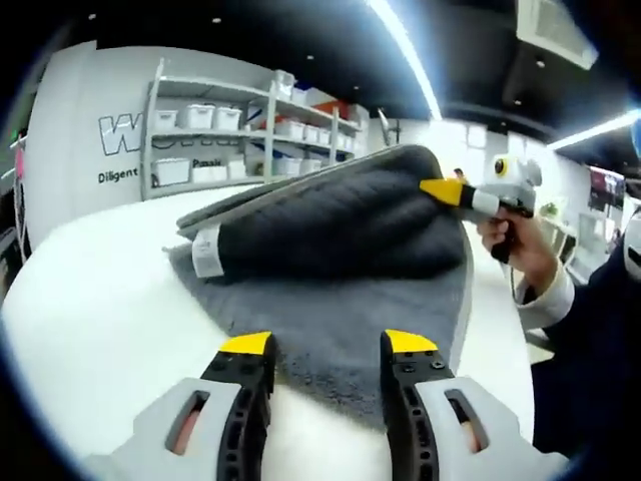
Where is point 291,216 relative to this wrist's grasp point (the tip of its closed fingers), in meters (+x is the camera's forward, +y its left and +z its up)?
(0.065, 0.026, 0.072)

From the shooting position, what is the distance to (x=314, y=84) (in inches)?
140.58

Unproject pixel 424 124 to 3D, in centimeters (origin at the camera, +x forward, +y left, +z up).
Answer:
(495.5, -284.7, 330.8)

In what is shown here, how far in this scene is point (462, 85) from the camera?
2623 mm

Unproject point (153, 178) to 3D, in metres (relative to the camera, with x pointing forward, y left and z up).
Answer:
(1.658, 1.815, 0.658)

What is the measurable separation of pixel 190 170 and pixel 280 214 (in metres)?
2.423

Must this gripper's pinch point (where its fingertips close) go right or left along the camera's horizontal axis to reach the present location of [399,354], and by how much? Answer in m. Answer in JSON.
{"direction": "right", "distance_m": 0.036}

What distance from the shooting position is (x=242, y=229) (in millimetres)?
189

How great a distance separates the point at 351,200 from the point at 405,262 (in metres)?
0.084

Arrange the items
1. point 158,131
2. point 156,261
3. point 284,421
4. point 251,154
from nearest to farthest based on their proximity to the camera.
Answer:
point 284,421 < point 156,261 < point 158,131 < point 251,154

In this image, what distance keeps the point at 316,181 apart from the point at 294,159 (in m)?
3.160

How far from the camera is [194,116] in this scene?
1.500 m

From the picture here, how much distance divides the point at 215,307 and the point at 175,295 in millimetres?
63

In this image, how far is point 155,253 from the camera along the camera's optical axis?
0.872 ft

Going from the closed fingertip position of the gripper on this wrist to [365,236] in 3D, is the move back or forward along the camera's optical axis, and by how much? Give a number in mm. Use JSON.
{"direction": "forward", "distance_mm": 80}

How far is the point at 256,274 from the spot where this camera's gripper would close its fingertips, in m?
0.106

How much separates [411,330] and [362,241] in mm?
101

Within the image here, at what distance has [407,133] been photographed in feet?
17.502

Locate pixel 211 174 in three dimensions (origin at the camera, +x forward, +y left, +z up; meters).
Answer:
(2.166, 1.316, 0.770)

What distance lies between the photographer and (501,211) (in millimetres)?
181

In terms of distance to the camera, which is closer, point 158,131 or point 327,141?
point 158,131

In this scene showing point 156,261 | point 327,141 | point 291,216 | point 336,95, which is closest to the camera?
point 291,216

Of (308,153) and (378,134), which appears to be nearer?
(308,153)

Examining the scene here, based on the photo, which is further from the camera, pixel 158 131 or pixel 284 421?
pixel 158 131

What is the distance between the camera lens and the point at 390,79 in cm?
312.9

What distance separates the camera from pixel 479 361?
0.392 feet

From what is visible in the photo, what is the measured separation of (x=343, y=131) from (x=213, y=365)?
5189 millimetres
